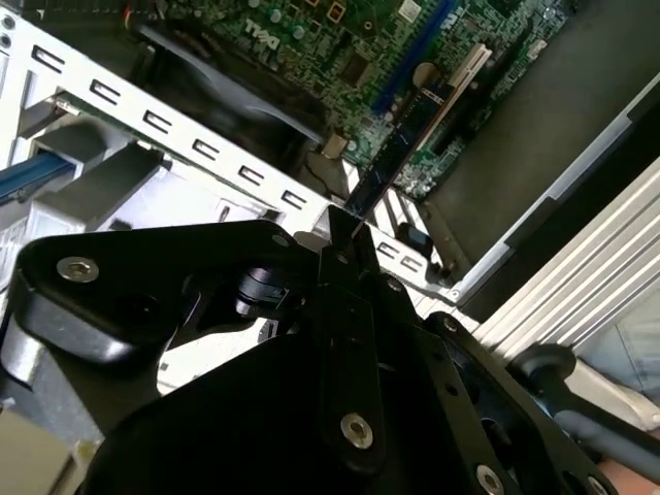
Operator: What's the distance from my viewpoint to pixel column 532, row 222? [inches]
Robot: 7.9 in from the camera.
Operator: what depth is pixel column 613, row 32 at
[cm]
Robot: Pixel column 613, row 32 sits about 24.8 cm away.
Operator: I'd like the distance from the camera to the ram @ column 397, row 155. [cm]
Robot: Maybe 14.7 cm.
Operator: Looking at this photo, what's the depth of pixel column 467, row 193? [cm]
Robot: It's 30.8 cm away.
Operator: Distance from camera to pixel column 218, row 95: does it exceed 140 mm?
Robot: Yes
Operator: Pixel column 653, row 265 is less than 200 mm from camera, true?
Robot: No
